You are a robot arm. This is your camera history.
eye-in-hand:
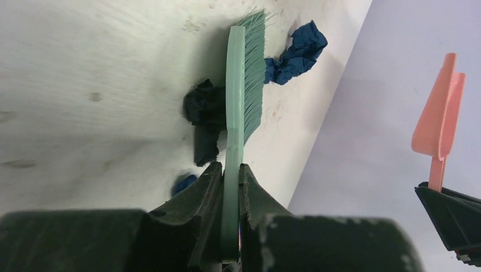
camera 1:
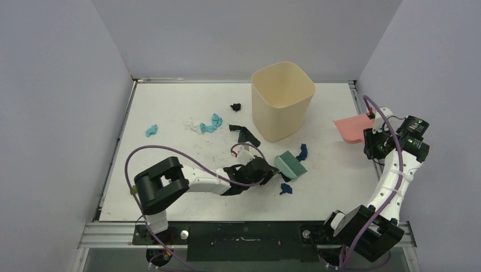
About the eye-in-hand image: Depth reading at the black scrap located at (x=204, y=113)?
Depth: 187mm.
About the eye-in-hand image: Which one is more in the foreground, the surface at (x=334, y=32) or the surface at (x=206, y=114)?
Going with the surface at (x=206, y=114).
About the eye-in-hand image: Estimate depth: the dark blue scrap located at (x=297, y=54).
It's 265mm away.
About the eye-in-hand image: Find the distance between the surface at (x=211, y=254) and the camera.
Maybe 76mm.
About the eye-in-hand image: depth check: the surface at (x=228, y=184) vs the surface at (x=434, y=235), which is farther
The surface at (x=434, y=235) is more distant.
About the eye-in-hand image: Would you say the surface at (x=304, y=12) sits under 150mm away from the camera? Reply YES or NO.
NO
